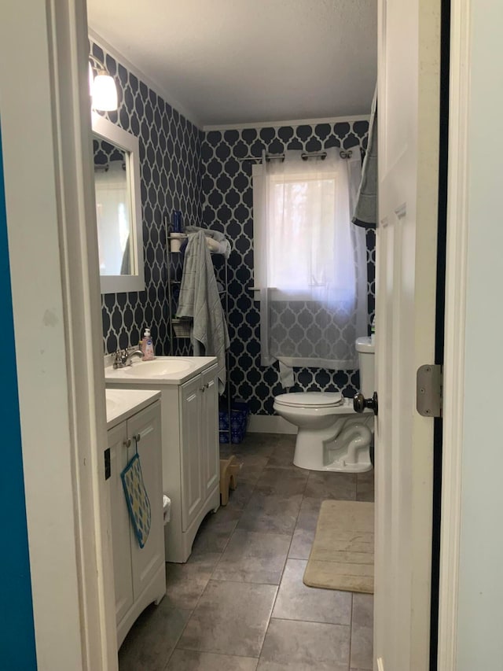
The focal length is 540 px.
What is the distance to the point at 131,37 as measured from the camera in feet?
8.86

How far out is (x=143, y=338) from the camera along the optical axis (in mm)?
3049

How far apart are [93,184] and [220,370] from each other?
2.73 metres

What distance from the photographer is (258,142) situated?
13.8ft

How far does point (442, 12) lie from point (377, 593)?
4.40ft

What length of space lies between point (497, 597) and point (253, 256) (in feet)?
12.0

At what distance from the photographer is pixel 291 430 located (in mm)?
4379

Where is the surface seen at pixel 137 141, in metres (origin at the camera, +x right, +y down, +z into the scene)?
(-0.66, -1.11, 3.10)

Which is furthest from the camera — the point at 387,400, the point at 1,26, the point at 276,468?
the point at 276,468

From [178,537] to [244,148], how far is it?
2980 millimetres

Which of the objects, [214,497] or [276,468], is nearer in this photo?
[214,497]

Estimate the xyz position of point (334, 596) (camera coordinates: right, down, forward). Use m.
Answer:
(0.33, 1.05, 2.18)

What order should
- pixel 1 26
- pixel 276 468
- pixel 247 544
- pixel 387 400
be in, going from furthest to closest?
1. pixel 276 468
2. pixel 247 544
3. pixel 387 400
4. pixel 1 26

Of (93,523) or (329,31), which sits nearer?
(93,523)

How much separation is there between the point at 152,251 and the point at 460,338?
2800 mm

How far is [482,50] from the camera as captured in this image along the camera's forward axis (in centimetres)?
71

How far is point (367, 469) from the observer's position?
11.8ft

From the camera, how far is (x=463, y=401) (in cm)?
77

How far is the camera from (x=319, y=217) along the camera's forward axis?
160 inches

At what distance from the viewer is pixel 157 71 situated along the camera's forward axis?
3.15 meters

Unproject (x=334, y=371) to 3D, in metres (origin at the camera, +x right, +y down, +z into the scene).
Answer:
(0.65, 0.28, 4.25)

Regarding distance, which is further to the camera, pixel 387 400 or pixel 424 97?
pixel 387 400

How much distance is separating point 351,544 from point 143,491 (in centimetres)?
115
